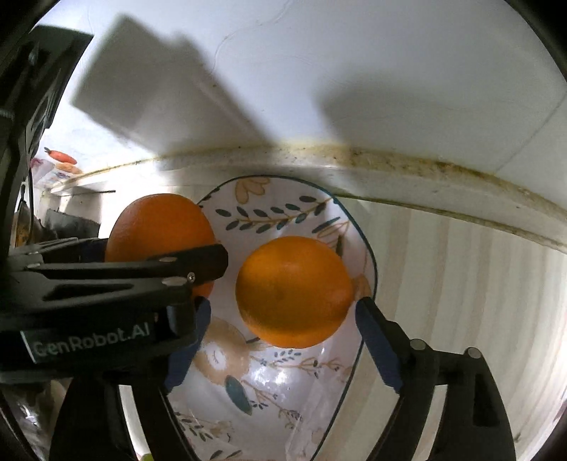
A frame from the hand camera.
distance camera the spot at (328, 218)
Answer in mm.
124

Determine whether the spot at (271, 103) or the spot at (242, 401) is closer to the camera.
spot at (271, 103)

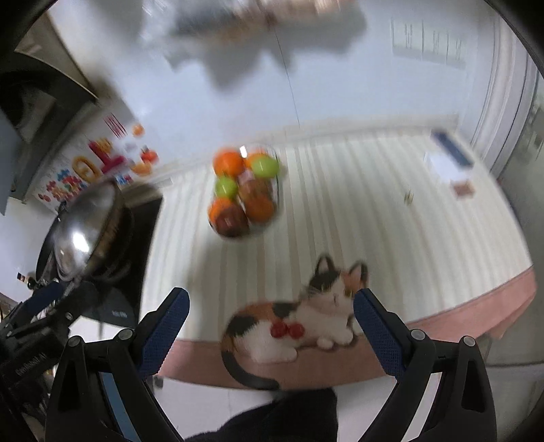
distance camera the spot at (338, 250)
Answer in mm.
376

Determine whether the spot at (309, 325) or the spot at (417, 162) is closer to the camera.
spot at (309, 325)

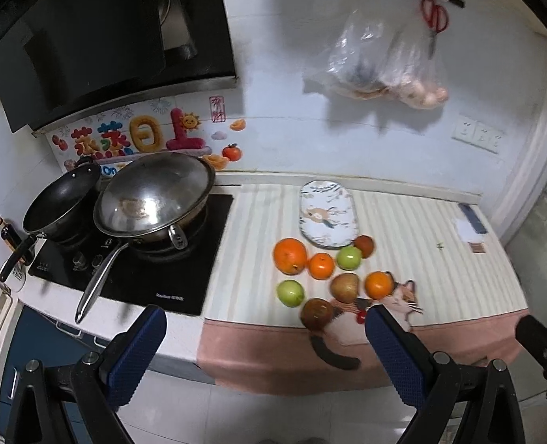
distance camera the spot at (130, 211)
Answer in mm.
436

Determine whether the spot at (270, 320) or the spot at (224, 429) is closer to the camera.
spot at (270, 320)

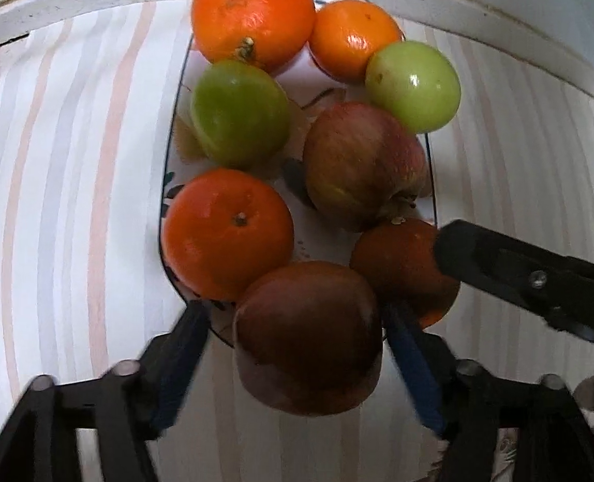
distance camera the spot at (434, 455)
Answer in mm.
188

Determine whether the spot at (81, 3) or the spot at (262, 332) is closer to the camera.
spot at (262, 332)

